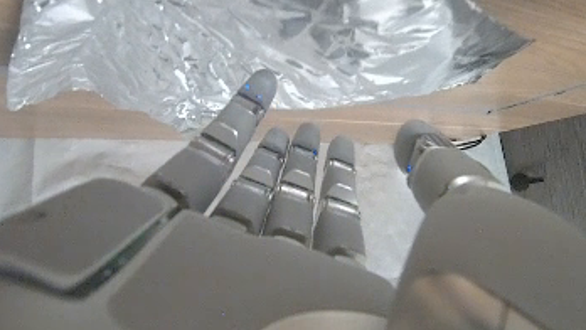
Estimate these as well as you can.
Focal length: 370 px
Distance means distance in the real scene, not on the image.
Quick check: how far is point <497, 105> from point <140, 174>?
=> 20.6 inches
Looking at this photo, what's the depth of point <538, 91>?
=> 18.3 inches
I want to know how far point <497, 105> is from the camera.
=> 20.3 inches
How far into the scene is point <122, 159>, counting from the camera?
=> 21.8 inches
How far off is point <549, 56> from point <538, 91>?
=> 5.5 inches
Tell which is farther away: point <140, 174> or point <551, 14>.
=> point <140, 174>
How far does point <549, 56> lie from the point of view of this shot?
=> 13.5 inches
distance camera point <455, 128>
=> 25.1 inches
